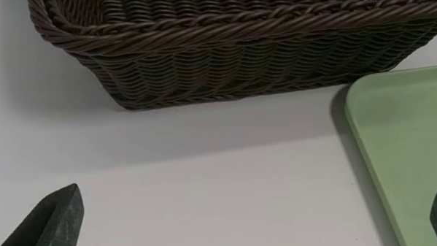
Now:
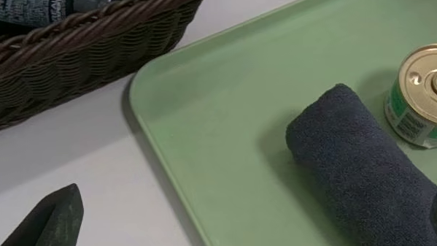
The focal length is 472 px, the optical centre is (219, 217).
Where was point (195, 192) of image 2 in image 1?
[394, 198]
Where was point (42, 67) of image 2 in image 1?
[300, 43]
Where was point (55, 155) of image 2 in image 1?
[263, 134]
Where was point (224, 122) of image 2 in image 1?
[429, 144]
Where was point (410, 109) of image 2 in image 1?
out of view
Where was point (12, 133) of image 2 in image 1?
[227, 106]
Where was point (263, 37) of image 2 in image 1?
out of view
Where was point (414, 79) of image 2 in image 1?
out of view
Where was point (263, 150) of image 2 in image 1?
out of view
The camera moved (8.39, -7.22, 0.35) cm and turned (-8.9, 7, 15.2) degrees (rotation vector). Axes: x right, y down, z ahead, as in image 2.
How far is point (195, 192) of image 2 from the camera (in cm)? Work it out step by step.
Same point in image 1: (394, 198)
Lens distortion: small
With the camera's turn undone = (394, 198) rotated by (8.9, -7, -15.2) degrees = (315, 89)
Disparity in x = 315 − 195 = 120 px
Pixels from centre = 315 − 219 = 96 px
Depth = (focal length × move right − pixels from centre × move ahead) / disparity = (472 × 8.39 − 96 × 0.35) / 120 = (3960.08 − 33.6) / 120 = 3926.48 / 120 = 32.7 cm
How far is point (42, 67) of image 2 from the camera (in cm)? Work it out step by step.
Same point in image 1: (300, 43)
Lens distortion: small
With the camera's turn undone = (300, 43) rotated by (8.9, -7, -15.2) degrees = (184, -52)
Disparity in x = 184 − 42 = 142 px
Pixels from centre = 184 − 219 = -35 px
Depth = (focal length × move right − pixels from centre × move ahead) / disparity = (472 × 8.39 − (-35) × 0.35) / 142 = (3960.08 − (-12.25)) / 142 = 3972.33 / 142 = 28.0 cm
